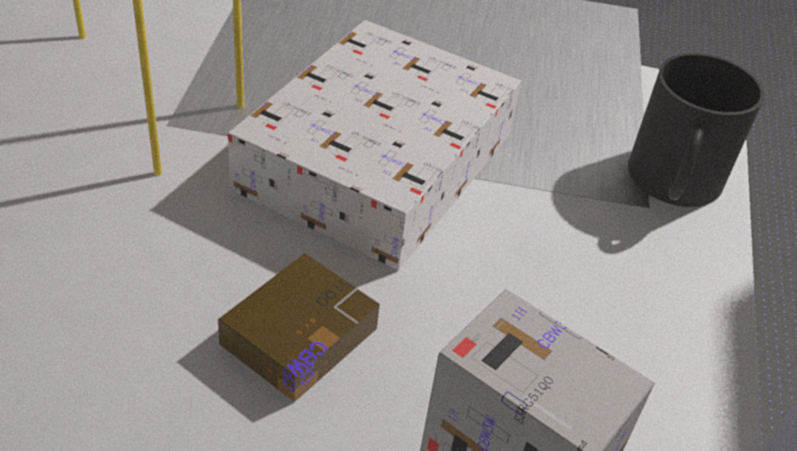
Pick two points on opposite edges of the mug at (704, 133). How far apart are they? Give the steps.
Actual size ≈ 8.5 cm
Endpoints: (644, 113), (742, 146)
Size in the image = √((742 - 644)² + (146 - 113)²) = 103 px
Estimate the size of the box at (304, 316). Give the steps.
Actual size ≈ 9.3 cm
Endpoints: (248, 367), (345, 280)
Size in the image = √((345 - 248)² + (367 - 280)²) = 130 px
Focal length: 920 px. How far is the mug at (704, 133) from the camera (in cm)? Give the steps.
Distance = focal length · actual size / size in the image = 920 · 8.5 / 103 = 75.9 cm
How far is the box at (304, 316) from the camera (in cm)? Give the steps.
Distance = focal length · actual size / size in the image = 920 · 9.3 / 130 = 65.8 cm
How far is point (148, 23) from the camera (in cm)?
94.6
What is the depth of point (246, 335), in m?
0.630
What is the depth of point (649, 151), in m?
0.800
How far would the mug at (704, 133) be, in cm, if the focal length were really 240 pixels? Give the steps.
Distance = focal length · actual size / size in the image = 240 · 8.5 / 103 = 19.8 cm
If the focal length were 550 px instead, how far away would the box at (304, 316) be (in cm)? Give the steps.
Distance = focal length · actual size / size in the image = 550 · 9.3 / 130 = 39.3 cm
